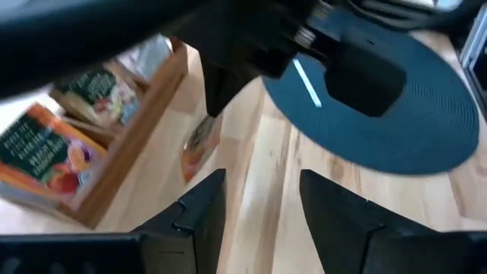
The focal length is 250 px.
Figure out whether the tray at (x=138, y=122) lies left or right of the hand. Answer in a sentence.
To center on the tray at (x=138, y=122), the arm must translate left.
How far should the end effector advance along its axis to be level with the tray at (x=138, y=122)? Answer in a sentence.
The tray at (x=138, y=122) lies ahead of the gripper tips, along the gripper axis, by 149 millimeters.
